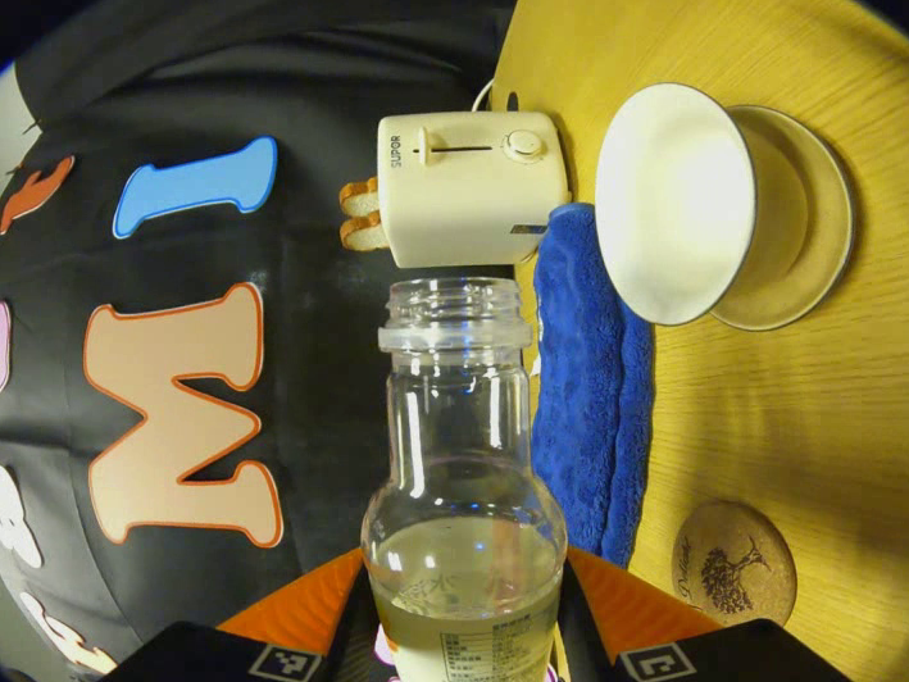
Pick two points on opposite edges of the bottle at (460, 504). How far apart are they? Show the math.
Actual size ≈ 5.2 cm
Edge pixels: (369, 504), (557, 504)
Size in the image = 557 - 369 = 188 px
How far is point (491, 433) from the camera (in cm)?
10.0
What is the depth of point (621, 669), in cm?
6.2
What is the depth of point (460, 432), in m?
0.099
